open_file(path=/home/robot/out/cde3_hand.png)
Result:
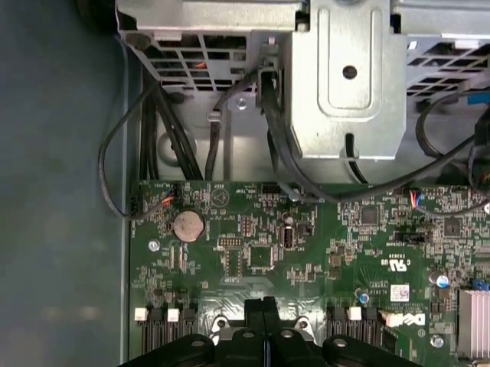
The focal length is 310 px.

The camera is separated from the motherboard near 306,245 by 8.1 in.
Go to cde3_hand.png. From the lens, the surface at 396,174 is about 8.7 in away.
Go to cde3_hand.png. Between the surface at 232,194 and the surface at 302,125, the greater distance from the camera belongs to the surface at 232,194.
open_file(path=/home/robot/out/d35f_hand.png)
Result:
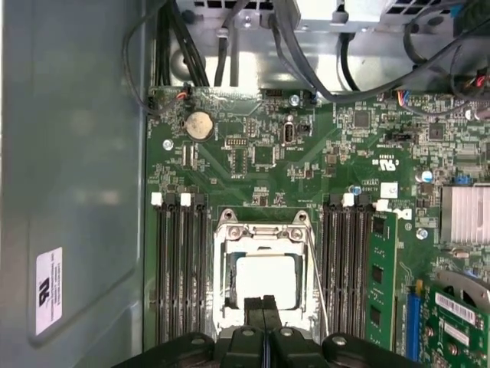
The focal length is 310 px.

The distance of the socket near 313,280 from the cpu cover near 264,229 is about 2.1 in.
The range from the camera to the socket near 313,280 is 9.0 in.
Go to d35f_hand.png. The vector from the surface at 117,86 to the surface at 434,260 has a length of 10.1 in.
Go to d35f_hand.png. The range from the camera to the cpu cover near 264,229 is 8.8 in.
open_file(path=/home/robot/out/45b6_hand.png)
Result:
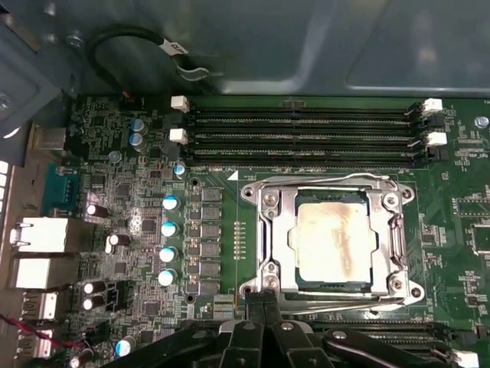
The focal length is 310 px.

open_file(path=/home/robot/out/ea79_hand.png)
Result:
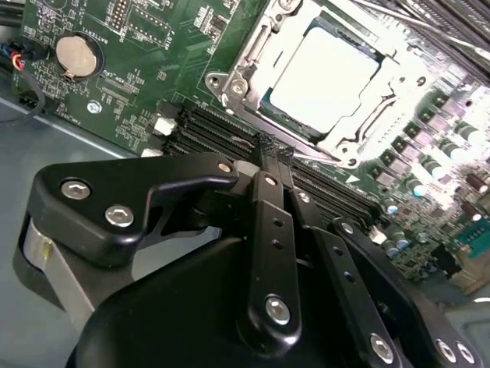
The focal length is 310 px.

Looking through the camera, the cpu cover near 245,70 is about 6.1 in away.
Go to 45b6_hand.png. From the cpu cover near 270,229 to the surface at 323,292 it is 1.7 in.
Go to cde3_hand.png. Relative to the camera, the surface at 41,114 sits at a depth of 4.6 in.
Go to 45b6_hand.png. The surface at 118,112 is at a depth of 7.5 in.
